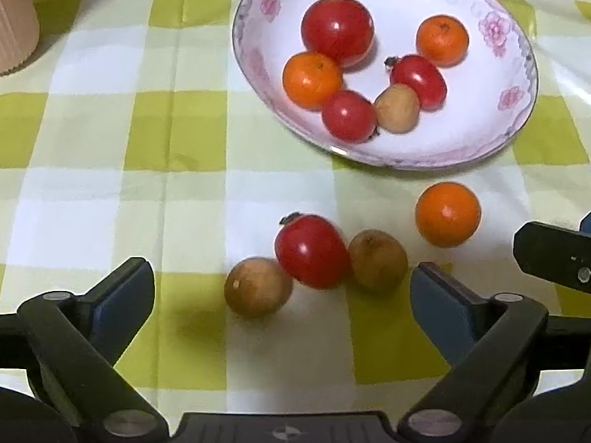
To reach the white floral plate at x=492, y=88 from the image centre, should the gripper move towards or away from the image's left edge?
[A] away from
[B] towards
A
Scanning this image left to right, as in English, would you reach the white floral plate at x=492, y=88 after or before the centre?
[A] before
[B] after
B
